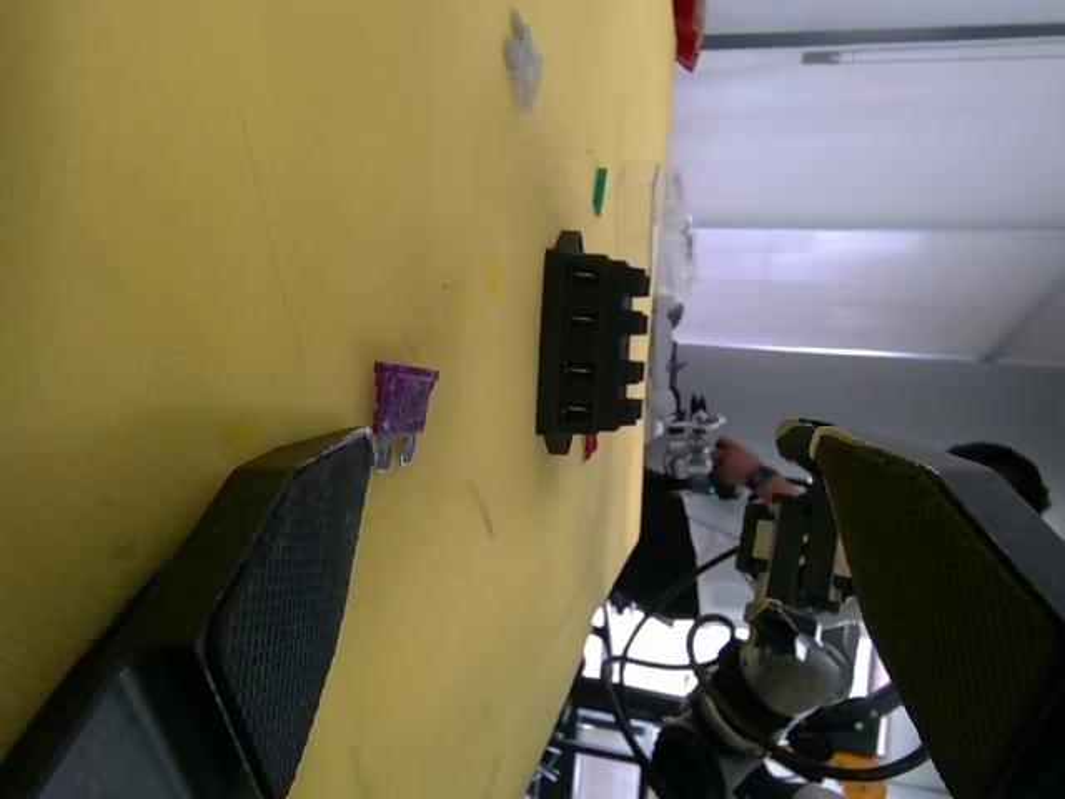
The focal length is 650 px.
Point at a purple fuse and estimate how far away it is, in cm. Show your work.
Location: (403, 397)
Edges: (403, 465), (406, 366)
Size in the image = √((406 - 403)² + (465 - 366)²) = 99 px
Real size ≈ 2.1 cm
Depth = focal length × real size / size in the image = 650 × 2.1 / 99 = 13.8 cm
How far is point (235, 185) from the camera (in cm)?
8.6
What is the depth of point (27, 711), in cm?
6.2
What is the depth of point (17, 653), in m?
0.06
